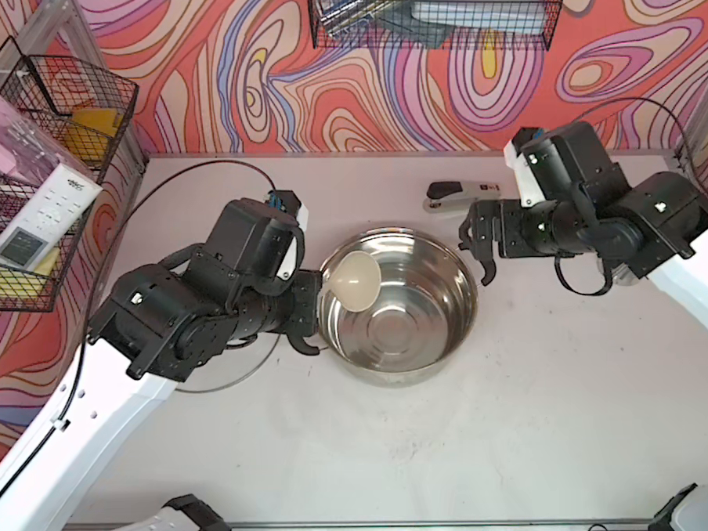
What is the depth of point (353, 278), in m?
0.865
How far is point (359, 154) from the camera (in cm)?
125.8
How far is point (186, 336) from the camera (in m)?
0.418
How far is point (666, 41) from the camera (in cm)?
106.2
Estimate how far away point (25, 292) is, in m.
0.673
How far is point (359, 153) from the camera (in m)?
1.259
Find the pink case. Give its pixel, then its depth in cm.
(20, 141), 73.4 cm
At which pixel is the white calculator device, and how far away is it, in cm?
(28, 239), 70.2 cm
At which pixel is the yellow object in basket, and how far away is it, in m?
(88, 133), 0.790 m
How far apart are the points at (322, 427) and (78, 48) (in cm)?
78.5
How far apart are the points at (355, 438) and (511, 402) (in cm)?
24.7
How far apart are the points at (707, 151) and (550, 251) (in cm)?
79.8
